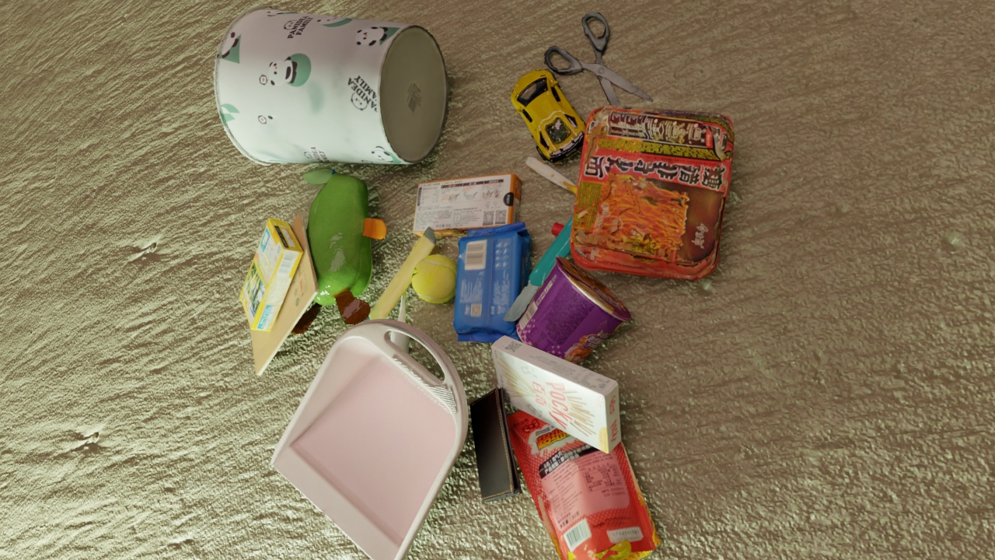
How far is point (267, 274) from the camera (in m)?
1.00
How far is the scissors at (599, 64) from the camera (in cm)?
94.3
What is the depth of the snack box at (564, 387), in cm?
78.8
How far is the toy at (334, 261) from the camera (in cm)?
101.6
